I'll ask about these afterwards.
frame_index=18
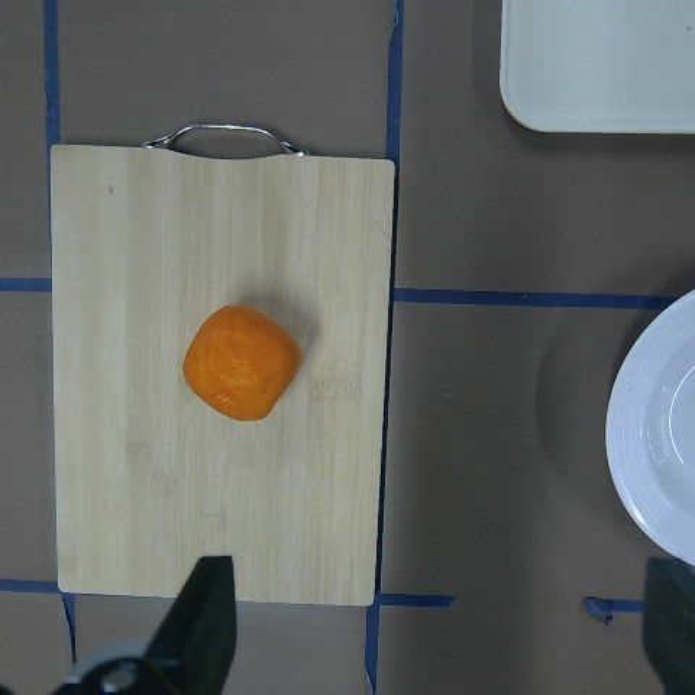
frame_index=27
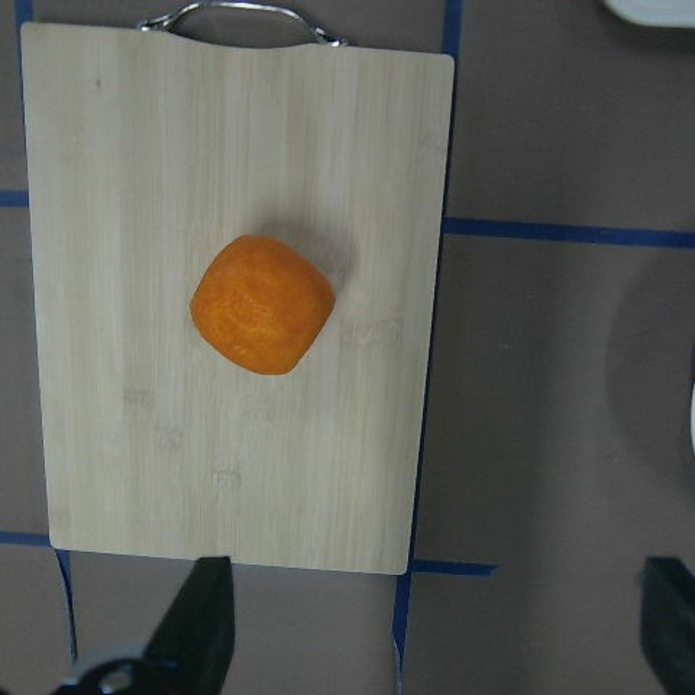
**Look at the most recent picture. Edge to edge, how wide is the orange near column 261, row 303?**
6.3 cm

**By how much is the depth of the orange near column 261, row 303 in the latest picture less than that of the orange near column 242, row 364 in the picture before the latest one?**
11.4 cm

